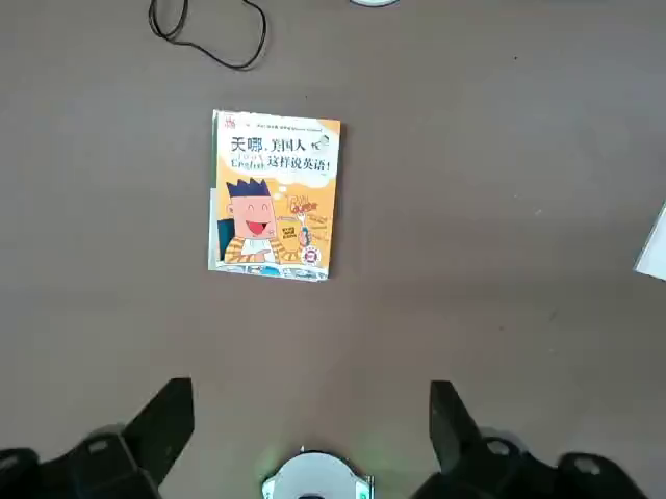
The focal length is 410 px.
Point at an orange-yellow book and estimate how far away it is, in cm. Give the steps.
Position in the image: (274, 194)
Edge pixels: (266, 276), (277, 115)
Span in the image = sqrt((277 - 266)^2 + (276 - 115)^2) = 161 px
Real span: about 23.8 cm
Distance from the camera = focal length * real span / span in the image = 410 * 23.8 / 161 = 60.6 cm
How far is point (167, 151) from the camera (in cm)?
61.3
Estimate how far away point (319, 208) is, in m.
0.60
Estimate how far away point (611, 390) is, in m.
0.68
